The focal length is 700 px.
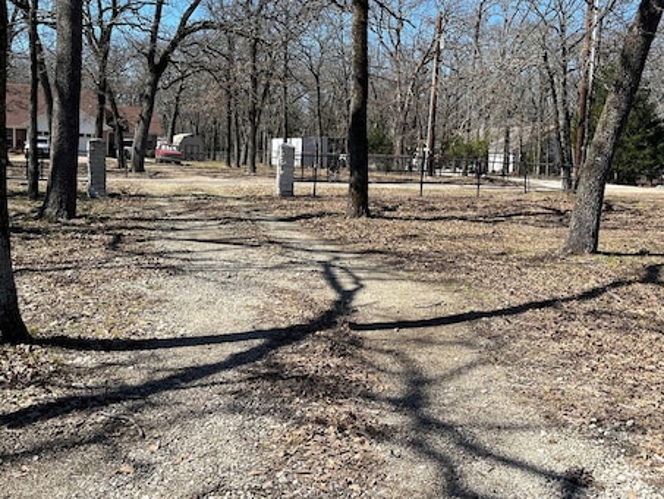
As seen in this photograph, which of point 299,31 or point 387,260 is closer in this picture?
point 387,260

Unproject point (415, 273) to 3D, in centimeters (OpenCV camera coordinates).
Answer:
(106, 30, 883)

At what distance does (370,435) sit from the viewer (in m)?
4.04

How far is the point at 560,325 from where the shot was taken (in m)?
6.51

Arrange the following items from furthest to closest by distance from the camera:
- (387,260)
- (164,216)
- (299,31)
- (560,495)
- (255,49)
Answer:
(255,49)
(299,31)
(164,216)
(387,260)
(560,495)

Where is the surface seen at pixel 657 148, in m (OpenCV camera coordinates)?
(15.23, -4.70, 32.15)

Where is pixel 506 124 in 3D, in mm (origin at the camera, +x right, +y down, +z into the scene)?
(12437, -8933, 49184)

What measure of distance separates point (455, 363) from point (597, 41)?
18.9 m

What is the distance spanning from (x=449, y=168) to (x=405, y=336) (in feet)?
116

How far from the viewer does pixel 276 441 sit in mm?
3933

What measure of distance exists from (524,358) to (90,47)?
2815cm

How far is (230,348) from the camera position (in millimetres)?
5531

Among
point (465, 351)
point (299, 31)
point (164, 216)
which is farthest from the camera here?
point (299, 31)

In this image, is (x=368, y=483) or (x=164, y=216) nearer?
(x=368, y=483)

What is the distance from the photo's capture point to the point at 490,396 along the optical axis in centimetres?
469

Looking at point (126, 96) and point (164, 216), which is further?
point (126, 96)

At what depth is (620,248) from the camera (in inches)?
423

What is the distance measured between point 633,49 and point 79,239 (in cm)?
835

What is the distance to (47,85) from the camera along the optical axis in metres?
22.6

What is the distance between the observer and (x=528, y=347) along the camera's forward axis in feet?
19.1

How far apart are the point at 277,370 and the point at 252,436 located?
1.09 metres

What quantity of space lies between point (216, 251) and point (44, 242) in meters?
2.48

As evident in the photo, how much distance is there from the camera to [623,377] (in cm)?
509
